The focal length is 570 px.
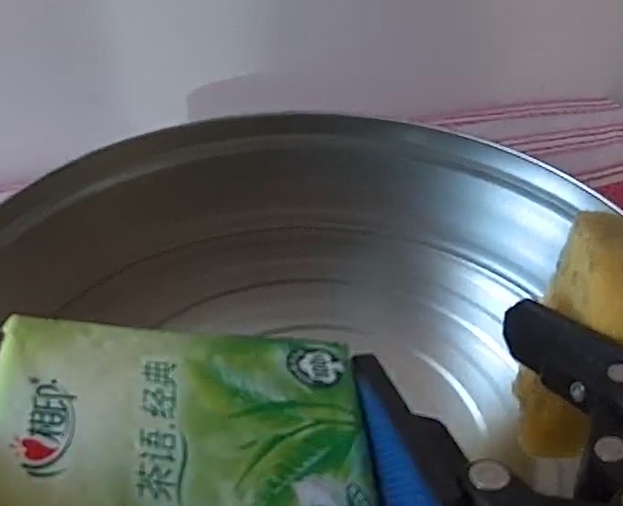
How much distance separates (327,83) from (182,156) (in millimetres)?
161

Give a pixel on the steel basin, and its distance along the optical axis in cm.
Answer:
(99, 217), 23.4 cm

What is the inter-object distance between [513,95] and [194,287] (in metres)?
0.34

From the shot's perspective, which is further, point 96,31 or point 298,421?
point 96,31

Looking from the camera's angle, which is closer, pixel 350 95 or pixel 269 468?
pixel 269 468

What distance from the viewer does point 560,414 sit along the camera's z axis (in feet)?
0.50

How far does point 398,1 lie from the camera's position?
1.181 ft

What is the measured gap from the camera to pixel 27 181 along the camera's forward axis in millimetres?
335

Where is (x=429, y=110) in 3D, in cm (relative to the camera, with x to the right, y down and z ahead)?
(9.5, -10.8, 42.7)

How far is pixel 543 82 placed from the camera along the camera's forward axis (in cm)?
45.6

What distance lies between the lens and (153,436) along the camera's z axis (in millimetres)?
85

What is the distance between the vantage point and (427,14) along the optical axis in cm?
37.4

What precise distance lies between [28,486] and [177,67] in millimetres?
302

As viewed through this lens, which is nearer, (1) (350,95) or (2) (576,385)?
(2) (576,385)

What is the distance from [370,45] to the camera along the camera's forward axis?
372 millimetres

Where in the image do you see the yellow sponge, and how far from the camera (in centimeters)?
(595,318), 13.9 centimeters

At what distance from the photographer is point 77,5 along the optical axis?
0.28 metres

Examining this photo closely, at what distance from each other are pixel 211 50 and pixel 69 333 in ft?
0.91

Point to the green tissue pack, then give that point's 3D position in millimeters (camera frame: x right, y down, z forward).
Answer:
(173, 465), at (-20, 34, 84)

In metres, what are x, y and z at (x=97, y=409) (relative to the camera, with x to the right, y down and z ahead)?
(-0.034, 0.026, 0.085)
